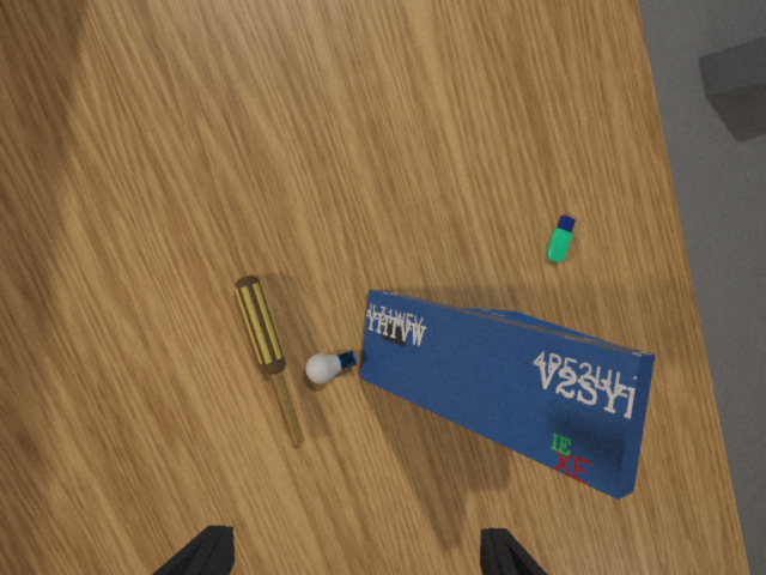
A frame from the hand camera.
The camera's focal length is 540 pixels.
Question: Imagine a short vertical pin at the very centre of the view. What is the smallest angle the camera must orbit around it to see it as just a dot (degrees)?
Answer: 18°

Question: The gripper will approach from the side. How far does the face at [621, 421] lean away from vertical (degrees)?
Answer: 23°

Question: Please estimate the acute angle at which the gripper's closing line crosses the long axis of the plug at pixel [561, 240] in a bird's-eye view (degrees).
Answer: 71°

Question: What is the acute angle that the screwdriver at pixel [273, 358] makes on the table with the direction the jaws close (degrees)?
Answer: 74°

